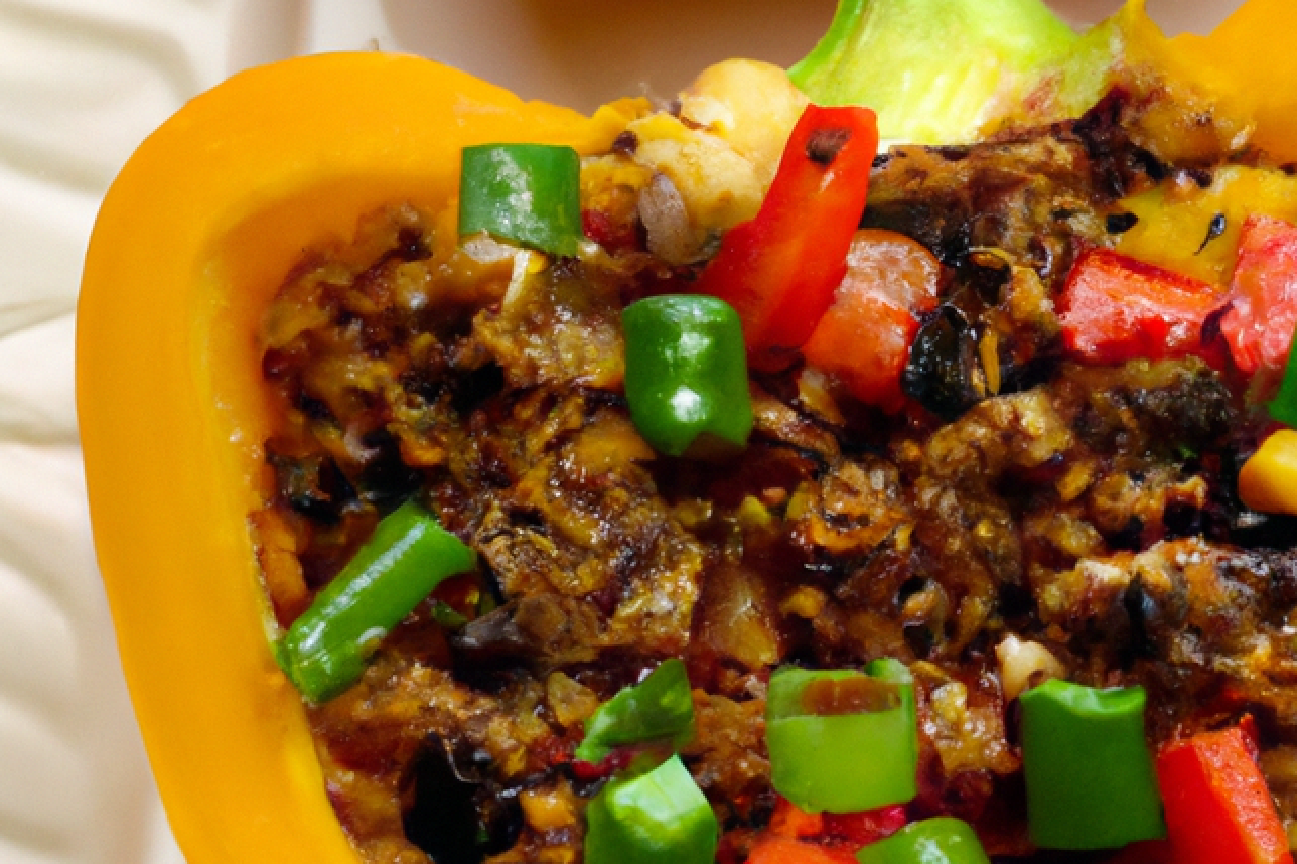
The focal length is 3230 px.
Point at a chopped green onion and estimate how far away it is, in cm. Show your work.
Position in the image: (367, 603)
Edge pixels: (293, 685), (440, 526)
Apparent size = √((440 − 293)² + (685 − 526)²) = 217 px
True size ≈ 1.2 cm
Depth = focal length × true size ÷ apparent size = 3230 × 1.2 ÷ 217 = 17.9 cm
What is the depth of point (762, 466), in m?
0.18
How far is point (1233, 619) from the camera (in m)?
0.17
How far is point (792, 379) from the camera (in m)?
0.18
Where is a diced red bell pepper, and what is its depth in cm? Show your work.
Position in the image: (796, 234)
Edge pixels: (752, 365), (852, 109)
Apparent size = √((852 − 752)² + (365 − 109)²) = 275 px
True size ≈ 1.6 cm
Depth = focal length × true size ÷ apparent size = 3230 × 1.6 ÷ 275 = 18.8 cm
